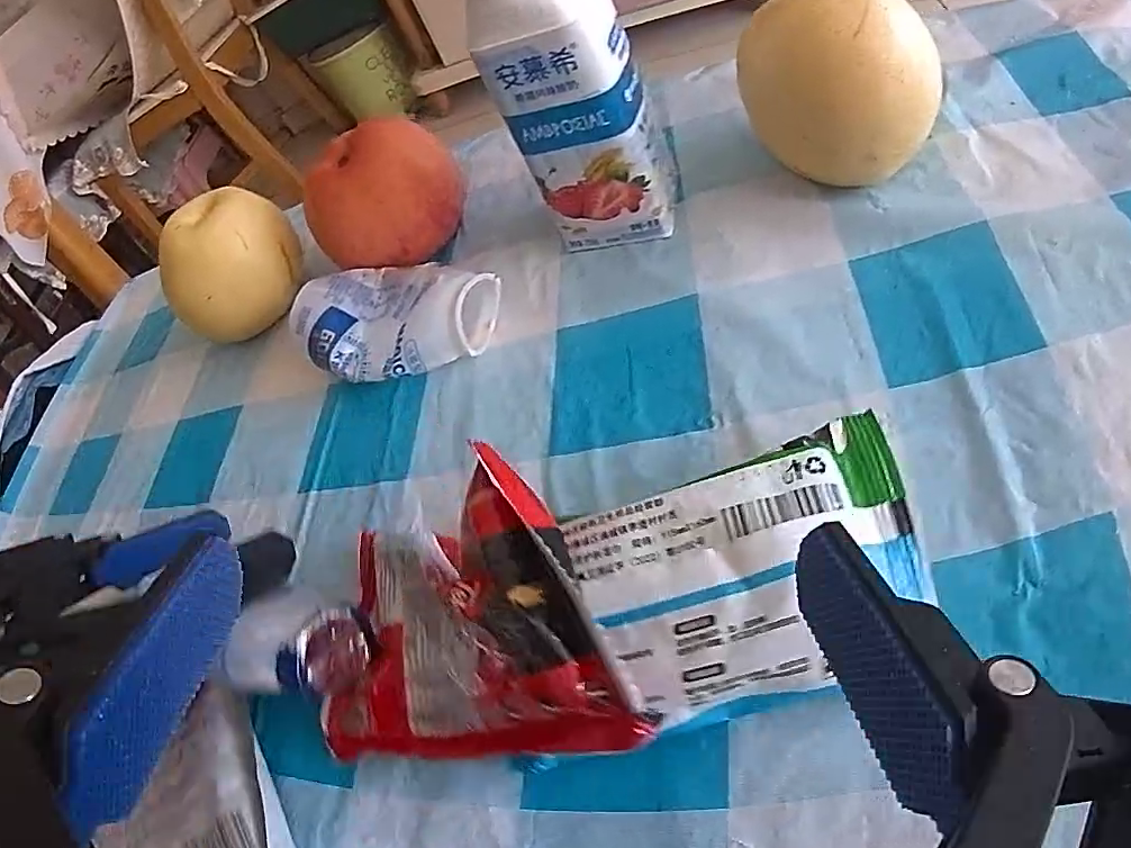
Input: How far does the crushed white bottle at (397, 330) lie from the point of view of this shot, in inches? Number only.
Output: 11.0
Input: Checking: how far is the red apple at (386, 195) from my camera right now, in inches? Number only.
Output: 11.8
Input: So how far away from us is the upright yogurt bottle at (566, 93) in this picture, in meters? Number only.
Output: 0.231
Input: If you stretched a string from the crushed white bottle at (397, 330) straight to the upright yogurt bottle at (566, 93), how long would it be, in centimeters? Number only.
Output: 11.5
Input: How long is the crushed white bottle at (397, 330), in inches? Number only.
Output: 3.6
